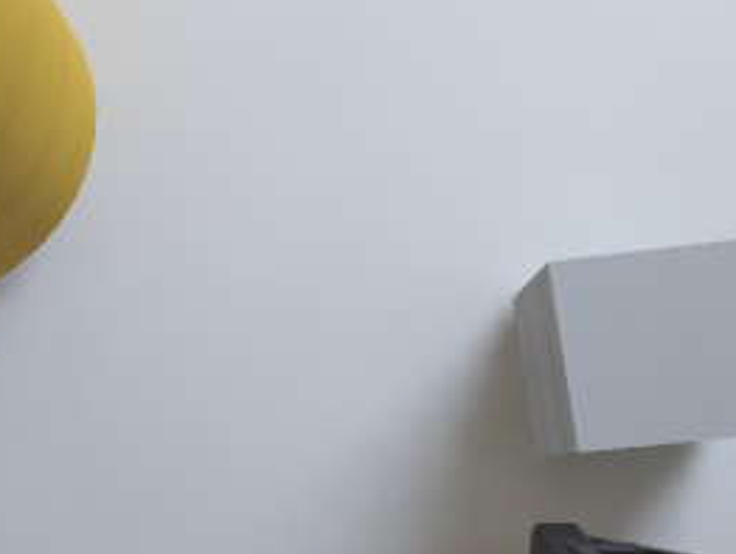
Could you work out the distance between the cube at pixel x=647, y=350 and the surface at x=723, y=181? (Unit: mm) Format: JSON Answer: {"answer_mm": 47}
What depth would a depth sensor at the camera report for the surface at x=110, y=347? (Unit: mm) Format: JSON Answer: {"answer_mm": 149}
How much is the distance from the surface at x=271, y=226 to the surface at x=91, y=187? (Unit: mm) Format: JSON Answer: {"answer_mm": 33}
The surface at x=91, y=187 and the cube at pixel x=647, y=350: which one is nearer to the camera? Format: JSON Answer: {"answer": "cube at pixel x=647, y=350"}
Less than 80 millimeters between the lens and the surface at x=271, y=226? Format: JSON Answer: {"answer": false}
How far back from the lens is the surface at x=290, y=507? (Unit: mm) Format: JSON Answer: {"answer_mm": 145}
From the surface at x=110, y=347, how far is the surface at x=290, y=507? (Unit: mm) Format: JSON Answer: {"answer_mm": 41}
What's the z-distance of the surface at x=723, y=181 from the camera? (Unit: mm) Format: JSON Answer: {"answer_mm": 159}
